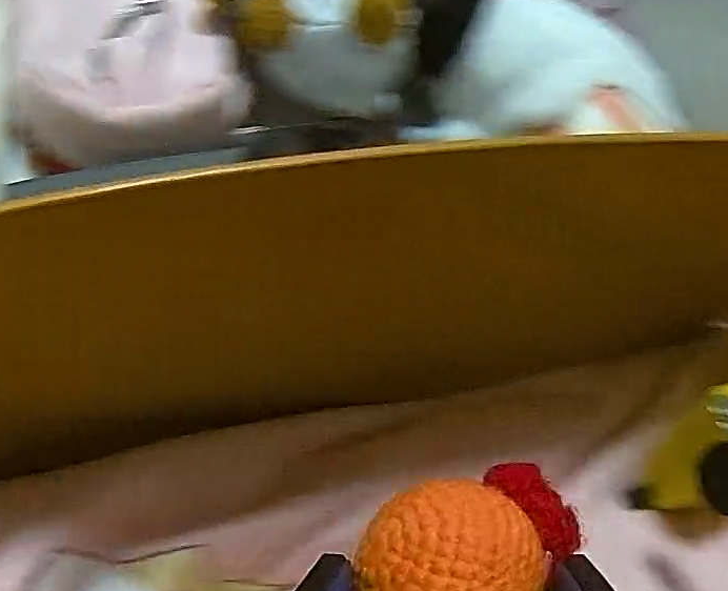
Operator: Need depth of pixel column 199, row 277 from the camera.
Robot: 156mm.
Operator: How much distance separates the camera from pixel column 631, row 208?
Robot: 181mm.
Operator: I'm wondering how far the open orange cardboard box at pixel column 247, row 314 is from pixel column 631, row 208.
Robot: 93mm.
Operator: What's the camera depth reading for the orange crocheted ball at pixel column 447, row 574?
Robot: 137mm.
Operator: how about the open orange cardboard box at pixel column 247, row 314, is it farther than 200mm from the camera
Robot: No.
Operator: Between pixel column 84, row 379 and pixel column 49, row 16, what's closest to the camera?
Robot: Pixel column 84, row 379.
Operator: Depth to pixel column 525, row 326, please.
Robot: 221mm.
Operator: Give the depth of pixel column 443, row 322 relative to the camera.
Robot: 205mm.
